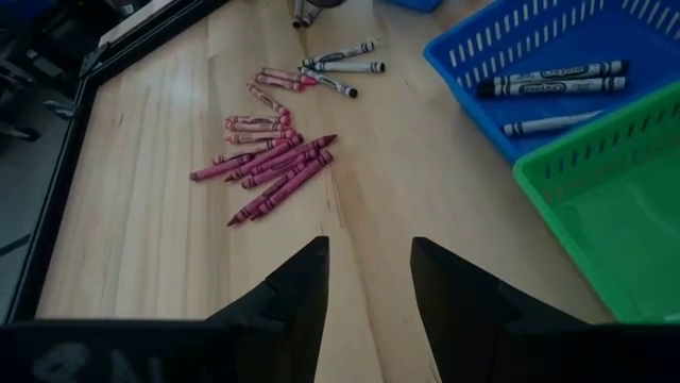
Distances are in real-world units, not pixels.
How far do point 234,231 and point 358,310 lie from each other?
143mm

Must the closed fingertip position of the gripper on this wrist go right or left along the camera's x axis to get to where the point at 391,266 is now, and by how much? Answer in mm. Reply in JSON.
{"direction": "right", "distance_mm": 24}

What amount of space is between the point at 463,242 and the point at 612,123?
10.3 centimetres

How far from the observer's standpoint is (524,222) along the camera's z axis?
8.49 inches

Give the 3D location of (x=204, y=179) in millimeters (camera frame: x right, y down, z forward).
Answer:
(-146, -16, 366)

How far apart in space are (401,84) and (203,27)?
0.384m

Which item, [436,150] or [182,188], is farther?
[182,188]

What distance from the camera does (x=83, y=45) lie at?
7.587 feet

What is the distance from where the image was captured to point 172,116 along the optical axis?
1.478 ft

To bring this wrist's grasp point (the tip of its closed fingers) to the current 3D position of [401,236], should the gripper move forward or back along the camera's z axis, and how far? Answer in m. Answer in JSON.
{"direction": "forward", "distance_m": 0.136}

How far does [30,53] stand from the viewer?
7.574 feet

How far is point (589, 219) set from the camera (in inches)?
7.85

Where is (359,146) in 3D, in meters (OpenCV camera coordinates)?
(0.015, -0.042, 0.298)

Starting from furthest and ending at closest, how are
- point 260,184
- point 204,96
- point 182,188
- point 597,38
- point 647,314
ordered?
point 204,96, point 182,188, point 260,184, point 597,38, point 647,314

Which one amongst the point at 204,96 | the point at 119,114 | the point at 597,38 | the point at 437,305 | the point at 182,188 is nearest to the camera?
the point at 437,305

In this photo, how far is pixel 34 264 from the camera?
0.409m

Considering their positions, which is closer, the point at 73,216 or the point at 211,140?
the point at 211,140

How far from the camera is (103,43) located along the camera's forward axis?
673mm

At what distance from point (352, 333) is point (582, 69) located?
9.35 inches

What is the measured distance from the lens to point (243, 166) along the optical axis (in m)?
0.339

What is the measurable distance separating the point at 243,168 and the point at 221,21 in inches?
11.92

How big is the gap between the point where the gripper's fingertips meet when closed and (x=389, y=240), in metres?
0.141

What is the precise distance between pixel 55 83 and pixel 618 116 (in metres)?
3.317

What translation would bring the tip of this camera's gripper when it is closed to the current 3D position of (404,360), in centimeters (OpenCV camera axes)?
(2.8, 8.2, 10.0)

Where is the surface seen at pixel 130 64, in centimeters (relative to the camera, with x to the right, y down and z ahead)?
(-36.3, -22.3, 58.4)

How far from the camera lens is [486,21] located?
0.768 ft

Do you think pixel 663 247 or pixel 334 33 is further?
pixel 334 33
